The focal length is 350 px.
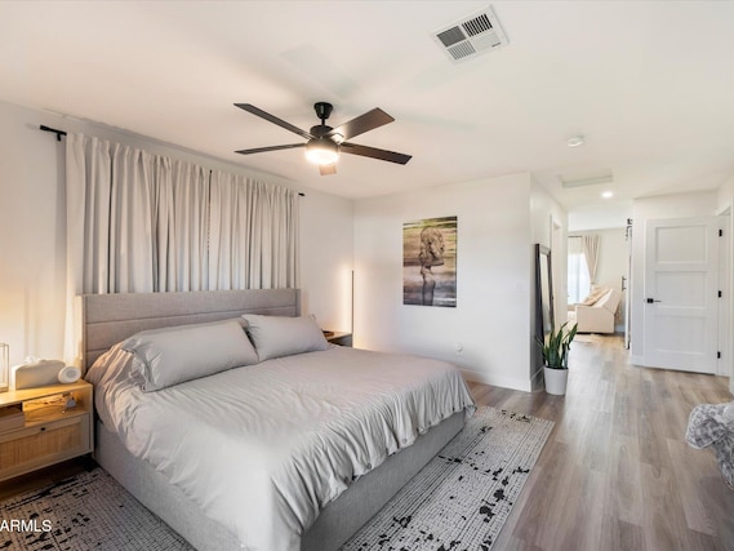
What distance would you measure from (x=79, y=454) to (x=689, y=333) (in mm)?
6743

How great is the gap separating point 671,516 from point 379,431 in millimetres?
1672

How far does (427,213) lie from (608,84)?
274 centimetres

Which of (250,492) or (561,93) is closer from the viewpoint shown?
(250,492)

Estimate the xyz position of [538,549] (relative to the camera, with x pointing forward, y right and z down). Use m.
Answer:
(1.72, 0.84, 1.33)

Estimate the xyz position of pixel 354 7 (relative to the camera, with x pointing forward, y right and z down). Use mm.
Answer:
(1542, -56, -1168)

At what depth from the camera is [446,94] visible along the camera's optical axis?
2.26 m

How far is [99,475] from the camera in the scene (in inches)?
93.3

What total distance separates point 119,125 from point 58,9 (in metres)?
1.38

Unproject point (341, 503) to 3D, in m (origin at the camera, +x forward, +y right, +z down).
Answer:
(1.70, -0.12, 1.10)

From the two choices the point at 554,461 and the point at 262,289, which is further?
the point at 262,289

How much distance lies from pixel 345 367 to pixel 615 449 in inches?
84.3

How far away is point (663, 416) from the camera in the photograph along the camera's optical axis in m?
3.28

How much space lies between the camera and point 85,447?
2.37m

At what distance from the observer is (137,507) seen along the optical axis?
6.72ft

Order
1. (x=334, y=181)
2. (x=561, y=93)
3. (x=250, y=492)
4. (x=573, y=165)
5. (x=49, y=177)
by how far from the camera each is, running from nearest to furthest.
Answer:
(x=250, y=492) → (x=561, y=93) → (x=49, y=177) → (x=573, y=165) → (x=334, y=181)

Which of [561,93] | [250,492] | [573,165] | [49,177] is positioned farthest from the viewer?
[573,165]

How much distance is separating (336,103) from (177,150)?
183cm

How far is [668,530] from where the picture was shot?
1.82 meters

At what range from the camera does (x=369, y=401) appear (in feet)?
6.61

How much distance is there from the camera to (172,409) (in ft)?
6.25

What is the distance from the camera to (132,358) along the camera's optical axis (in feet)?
7.85

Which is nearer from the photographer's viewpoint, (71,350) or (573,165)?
(71,350)
